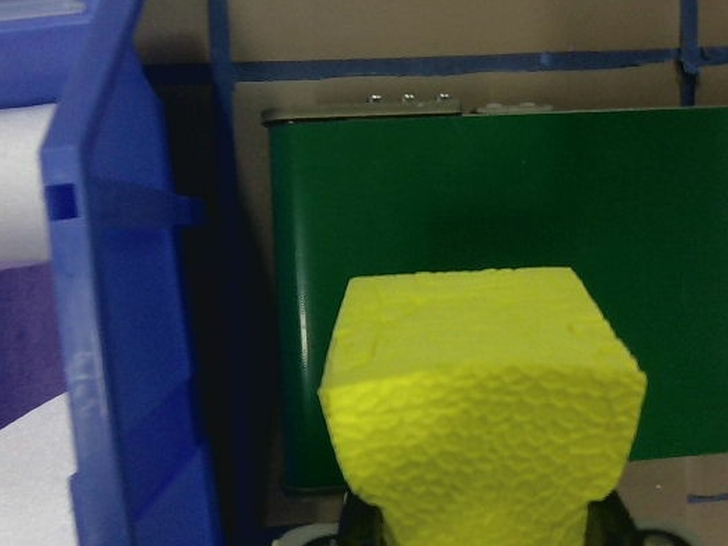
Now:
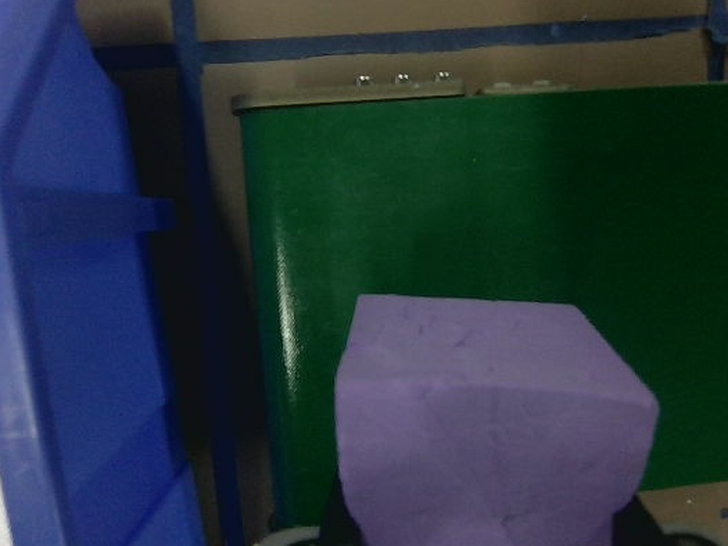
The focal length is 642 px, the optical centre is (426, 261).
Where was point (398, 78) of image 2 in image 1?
[405, 97]
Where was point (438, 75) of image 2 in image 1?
[439, 96]
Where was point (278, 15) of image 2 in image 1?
[301, 41]
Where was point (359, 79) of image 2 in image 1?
[371, 98]
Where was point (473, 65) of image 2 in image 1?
[472, 88]
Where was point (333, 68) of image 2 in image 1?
[348, 88]
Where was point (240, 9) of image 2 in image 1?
[269, 34]
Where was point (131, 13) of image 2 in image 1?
[174, 36]
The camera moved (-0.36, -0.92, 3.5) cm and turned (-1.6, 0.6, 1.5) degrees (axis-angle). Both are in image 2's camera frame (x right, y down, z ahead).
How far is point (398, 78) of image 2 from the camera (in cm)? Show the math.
Match in image 1: (405, 97)
Lens distortion: small
With the camera's turn undone = (405, 97) rotated by (1.6, -0.6, -1.5) degrees = (394, 78)
Parallax in x = 394 - 398 = -4 px, too small to triangulate
Depth by eye ≈ 27.3 cm
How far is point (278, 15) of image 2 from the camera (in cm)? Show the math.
Match in image 1: (301, 41)
Lens distortion: small
With the camera's turn undone = (301, 41) rotated by (1.6, -0.6, -1.5) degrees = (287, 24)
Parallax in x = 287 - 278 = 9 px, too small to triangulate
Depth by eye ≈ 26.8 cm
